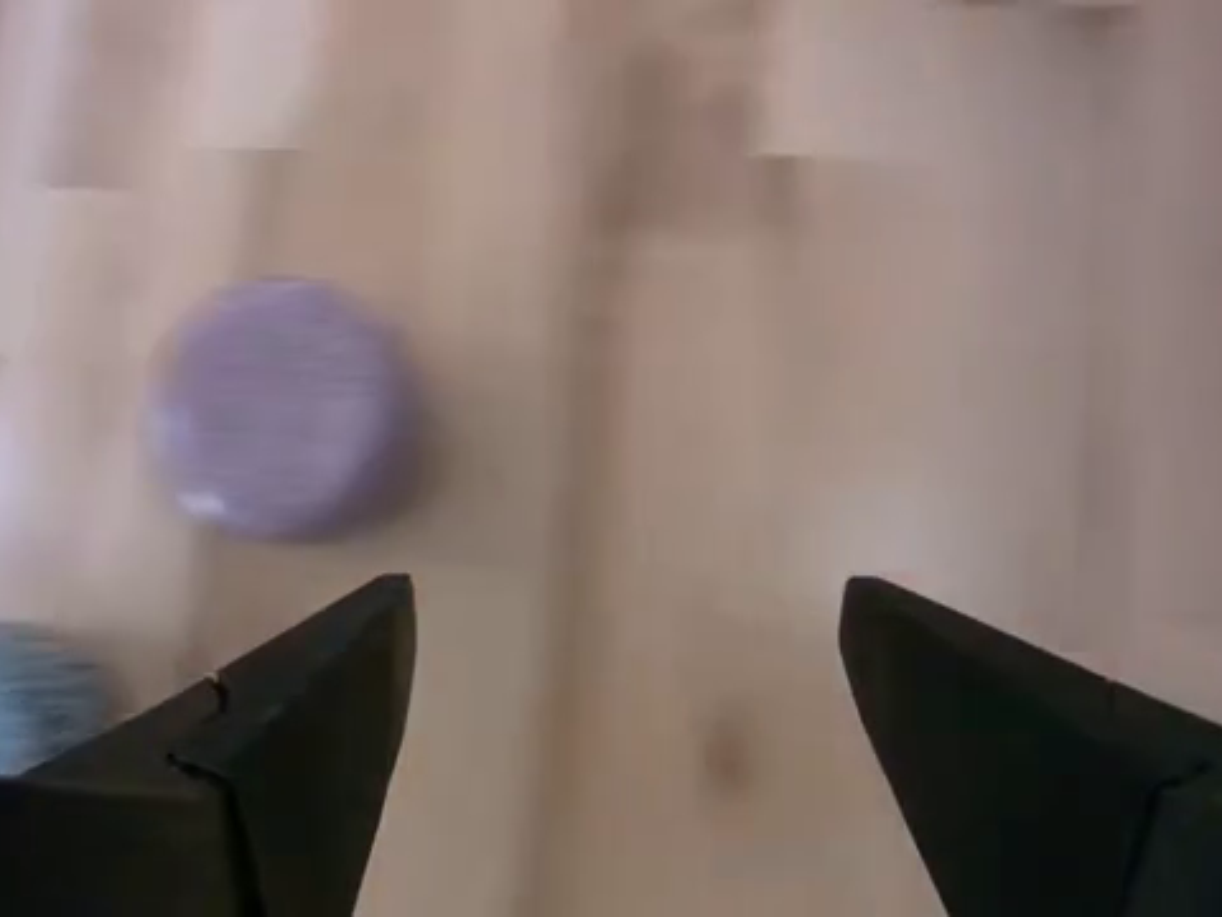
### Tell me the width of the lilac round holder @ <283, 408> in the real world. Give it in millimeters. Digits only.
58

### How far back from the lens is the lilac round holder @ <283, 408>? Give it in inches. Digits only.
7.2

